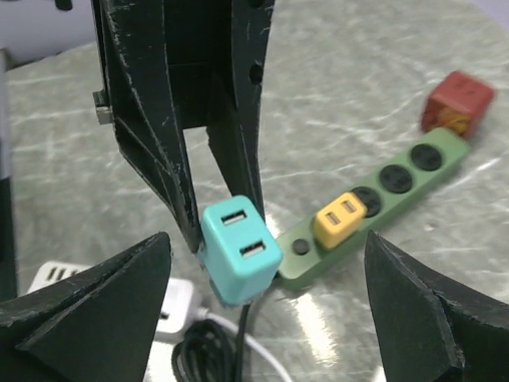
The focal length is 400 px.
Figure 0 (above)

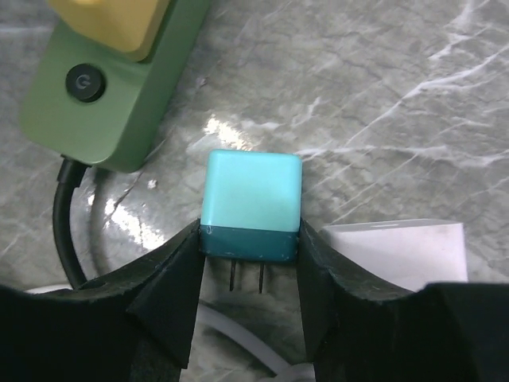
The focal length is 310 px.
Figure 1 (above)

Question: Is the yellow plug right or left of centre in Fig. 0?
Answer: Right

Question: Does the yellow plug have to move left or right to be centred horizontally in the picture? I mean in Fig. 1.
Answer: Right

